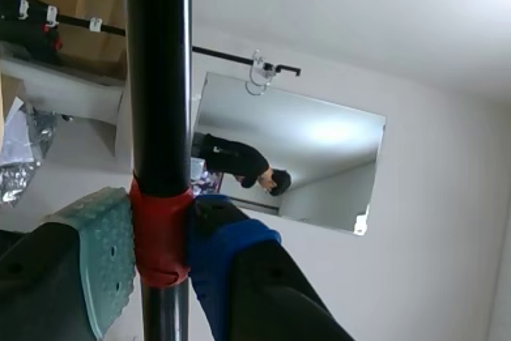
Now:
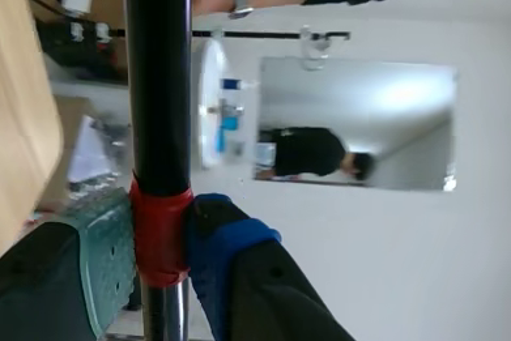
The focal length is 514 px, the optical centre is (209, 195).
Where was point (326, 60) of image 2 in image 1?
[267, 87]
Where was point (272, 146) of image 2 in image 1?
[202, 162]
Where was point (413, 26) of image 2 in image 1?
[353, 71]
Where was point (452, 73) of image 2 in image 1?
[382, 123]
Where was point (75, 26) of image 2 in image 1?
[23, 4]
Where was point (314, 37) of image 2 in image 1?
[265, 66]
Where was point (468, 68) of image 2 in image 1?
[396, 121]
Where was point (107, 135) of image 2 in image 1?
[35, 120]
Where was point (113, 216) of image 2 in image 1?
on the gripper
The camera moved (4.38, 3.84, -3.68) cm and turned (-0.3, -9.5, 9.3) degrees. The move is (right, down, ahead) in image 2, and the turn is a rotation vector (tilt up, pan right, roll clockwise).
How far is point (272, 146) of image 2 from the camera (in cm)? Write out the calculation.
Match in image 1: (202, 162)
Lens distortion: small
With the camera's turn undone = (202, 162) rotated by (0.3, 9.5, -9.3) degrees = (282, 154)
Shift in x = 282 − 272 = 10 px
Pixels from centre = 282 − 209 = 73 px
Depth = (focal length × move right − pixels from centre × move ahead) ÷ shift = (514 × 4.38 − 73 × (-3.68)) ÷ 10 = (2251.32 − (-268.64)) ÷ 10 = 2519.96 ÷ 10 = 252.0 cm
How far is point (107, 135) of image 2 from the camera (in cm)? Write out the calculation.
Match in image 1: (35, 120)
Lens distortion: small
With the camera's turn undone = (35, 120) rotated by (0.3, 9.5, -9.3) degrees = (116, 142)
Shift in x = 116 − 107 = 9 px, too small to triangulate
Depth ≈ 235.2 cm
